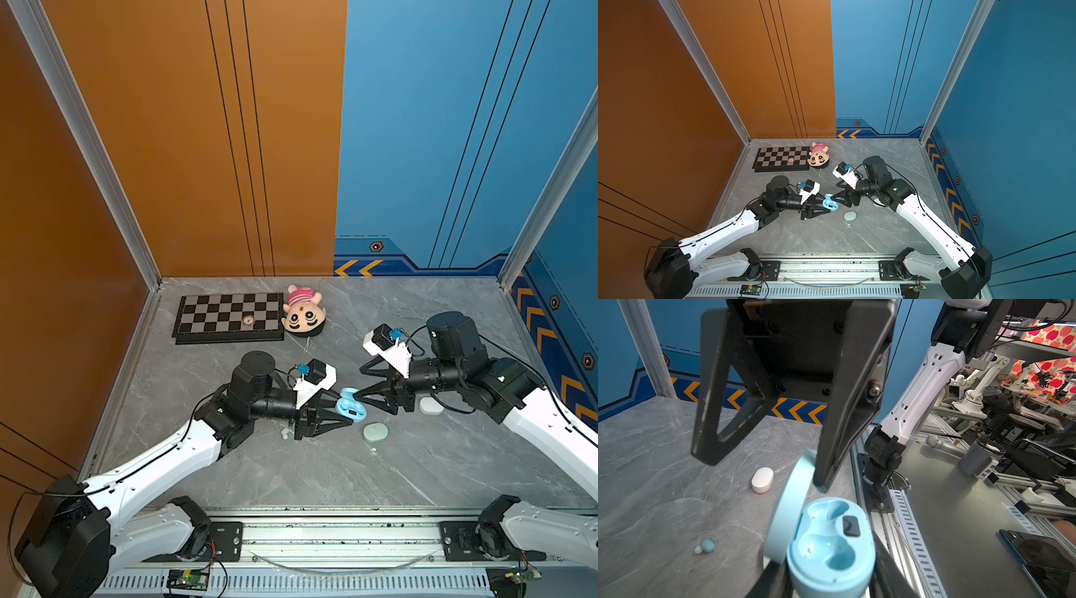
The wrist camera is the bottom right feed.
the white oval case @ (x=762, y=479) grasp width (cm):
4.6
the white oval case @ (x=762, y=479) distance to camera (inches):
15.0
